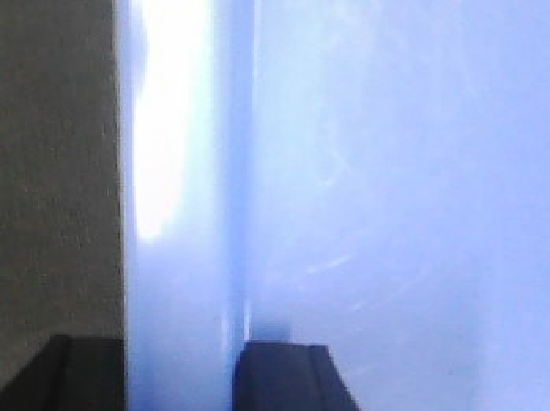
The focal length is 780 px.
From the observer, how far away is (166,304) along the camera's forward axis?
0.339 ft

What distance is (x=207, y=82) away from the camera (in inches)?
4.17

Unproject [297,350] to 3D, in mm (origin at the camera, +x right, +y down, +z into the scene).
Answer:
(3, 20, 111)

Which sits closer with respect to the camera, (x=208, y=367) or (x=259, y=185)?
(x=208, y=367)

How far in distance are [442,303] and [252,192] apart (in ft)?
0.13

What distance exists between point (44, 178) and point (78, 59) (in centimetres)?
5.1

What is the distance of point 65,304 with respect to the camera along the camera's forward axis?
0.997 feet

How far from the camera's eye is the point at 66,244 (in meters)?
0.30

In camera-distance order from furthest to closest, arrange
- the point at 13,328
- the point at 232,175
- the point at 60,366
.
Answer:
1. the point at 13,328
2. the point at 232,175
3. the point at 60,366

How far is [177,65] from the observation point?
0.334ft

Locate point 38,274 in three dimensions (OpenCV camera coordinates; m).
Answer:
(-0.094, 0.028, 0.301)

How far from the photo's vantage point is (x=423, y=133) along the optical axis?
0.14 meters

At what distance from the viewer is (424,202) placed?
0.462 ft

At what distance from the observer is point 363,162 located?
0.454 feet

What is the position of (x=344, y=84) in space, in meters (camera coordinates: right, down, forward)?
(0.012, -0.021, 0.138)

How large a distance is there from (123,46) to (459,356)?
86 mm

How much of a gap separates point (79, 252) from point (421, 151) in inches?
7.69

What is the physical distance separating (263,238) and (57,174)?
0.19 m

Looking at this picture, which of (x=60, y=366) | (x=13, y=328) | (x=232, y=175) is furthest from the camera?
(x=13, y=328)

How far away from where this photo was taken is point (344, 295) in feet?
0.47

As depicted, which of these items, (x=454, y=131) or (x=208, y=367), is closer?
(x=208, y=367)

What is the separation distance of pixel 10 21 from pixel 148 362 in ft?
0.81

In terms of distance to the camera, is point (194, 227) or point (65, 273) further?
point (65, 273)
